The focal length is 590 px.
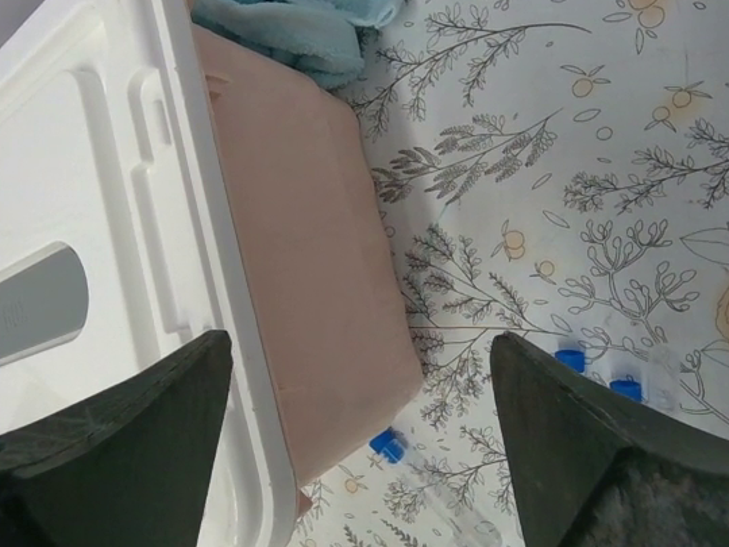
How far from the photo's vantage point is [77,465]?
0.232 feet

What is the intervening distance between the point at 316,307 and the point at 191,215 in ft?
0.246

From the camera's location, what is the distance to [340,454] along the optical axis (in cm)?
23.8

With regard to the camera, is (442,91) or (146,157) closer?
(146,157)

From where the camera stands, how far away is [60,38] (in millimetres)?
206

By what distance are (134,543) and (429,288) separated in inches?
9.03

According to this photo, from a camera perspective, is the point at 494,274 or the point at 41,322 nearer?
the point at 41,322

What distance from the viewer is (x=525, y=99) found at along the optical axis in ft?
0.883

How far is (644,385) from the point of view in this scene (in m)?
0.249

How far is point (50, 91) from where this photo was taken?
0.688 feet

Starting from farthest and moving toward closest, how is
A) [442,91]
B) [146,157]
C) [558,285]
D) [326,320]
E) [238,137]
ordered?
[442,91] > [558,285] > [326,320] > [238,137] > [146,157]

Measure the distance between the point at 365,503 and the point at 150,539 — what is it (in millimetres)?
261

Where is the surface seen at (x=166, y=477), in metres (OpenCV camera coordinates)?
(-0.035, 0.036, 0.102)

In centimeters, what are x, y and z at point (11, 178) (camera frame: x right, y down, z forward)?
(-14.1, -3.8, 23.1)

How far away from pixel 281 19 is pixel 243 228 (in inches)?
4.77

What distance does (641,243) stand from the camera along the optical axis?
246 millimetres

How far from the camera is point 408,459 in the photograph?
12.56 inches

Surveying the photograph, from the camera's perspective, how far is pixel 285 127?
247mm

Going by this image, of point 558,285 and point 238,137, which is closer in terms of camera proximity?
point 238,137

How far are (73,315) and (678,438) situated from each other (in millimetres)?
199

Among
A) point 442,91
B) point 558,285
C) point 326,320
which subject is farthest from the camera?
point 442,91

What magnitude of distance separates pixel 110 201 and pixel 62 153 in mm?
32

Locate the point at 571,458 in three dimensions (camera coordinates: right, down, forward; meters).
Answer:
(0.033, 0.029, 0.092)
